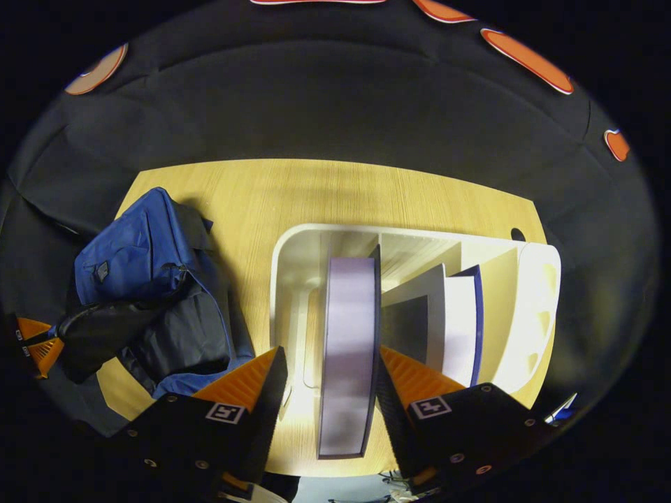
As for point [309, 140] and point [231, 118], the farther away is point [309, 140].
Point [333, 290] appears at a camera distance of 11.8 cm.
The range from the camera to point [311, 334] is 31.5 cm.
